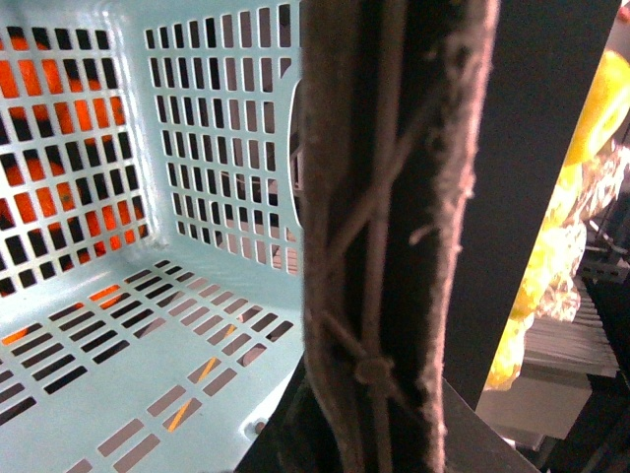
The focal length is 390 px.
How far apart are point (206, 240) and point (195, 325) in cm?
8.5

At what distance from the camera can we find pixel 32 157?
0.267m

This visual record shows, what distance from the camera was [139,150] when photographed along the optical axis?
32.9 centimetres

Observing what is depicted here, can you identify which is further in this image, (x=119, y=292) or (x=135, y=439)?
(x=119, y=292)

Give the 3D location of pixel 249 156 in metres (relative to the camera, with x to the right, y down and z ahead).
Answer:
(-0.048, -0.063, 0.288)

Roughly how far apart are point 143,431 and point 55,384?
0.239 ft

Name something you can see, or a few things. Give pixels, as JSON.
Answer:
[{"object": "brown handle", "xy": [383, 247]}]

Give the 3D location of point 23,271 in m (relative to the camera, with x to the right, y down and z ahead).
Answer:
(-0.208, 0.021, 0.278)

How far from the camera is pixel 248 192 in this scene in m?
0.301

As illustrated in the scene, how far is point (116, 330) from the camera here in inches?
11.08

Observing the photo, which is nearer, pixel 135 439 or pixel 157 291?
pixel 135 439

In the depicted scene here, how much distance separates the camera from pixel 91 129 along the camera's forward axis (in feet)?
0.971

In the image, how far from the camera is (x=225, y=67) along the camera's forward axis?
26.9cm

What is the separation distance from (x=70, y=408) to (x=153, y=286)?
113 millimetres

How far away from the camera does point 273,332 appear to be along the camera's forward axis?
284mm

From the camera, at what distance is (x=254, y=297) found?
1.042ft

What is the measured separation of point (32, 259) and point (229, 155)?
0.161 metres
